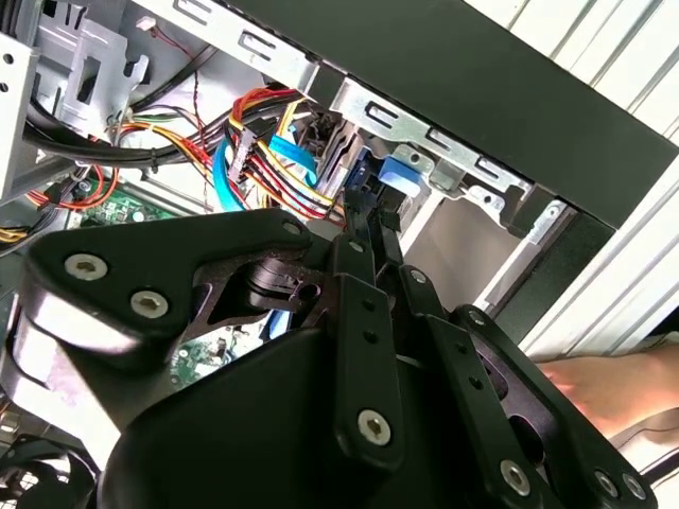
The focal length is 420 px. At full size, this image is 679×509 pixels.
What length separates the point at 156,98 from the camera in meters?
0.304

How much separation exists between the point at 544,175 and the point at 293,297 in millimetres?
110

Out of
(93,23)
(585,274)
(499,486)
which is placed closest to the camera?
(499,486)

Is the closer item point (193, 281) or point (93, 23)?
point (193, 281)

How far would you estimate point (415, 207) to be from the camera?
18.9cm

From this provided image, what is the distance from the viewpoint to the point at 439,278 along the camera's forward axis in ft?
0.928

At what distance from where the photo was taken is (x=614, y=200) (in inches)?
6.46

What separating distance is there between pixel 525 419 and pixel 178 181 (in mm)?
303

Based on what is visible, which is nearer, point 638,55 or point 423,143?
point 423,143

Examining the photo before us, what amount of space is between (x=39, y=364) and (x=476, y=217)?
0.790ft

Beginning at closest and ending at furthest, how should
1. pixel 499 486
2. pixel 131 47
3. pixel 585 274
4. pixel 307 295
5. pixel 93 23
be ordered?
pixel 499 486
pixel 307 295
pixel 93 23
pixel 131 47
pixel 585 274

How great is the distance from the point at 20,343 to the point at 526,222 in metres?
0.169

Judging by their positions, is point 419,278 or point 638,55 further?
point 638,55

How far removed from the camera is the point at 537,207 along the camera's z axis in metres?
0.169

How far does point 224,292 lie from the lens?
109 millimetres

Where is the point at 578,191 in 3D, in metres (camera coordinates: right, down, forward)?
(0.094, -0.024, 0.162)

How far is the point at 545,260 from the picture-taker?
6.88 inches

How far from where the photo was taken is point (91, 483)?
36.4 cm

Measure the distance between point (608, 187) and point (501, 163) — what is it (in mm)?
43

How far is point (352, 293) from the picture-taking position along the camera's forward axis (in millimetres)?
94

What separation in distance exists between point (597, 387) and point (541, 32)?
0.327 metres

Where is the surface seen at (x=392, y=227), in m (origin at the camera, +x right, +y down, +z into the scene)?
(0.020, -0.009, 0.156)

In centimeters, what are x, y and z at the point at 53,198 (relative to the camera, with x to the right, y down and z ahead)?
(-19.1, -3.6, 27.9)
